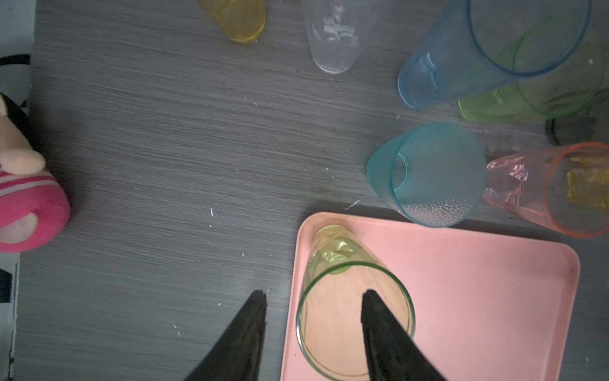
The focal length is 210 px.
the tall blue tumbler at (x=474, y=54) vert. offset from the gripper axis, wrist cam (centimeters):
up by 9.5
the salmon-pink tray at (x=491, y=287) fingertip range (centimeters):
33.2
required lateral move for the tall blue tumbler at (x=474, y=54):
right
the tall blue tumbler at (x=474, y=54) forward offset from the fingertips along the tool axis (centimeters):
10.5
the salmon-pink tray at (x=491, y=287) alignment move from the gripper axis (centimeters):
right by 25.2; down by 16.6
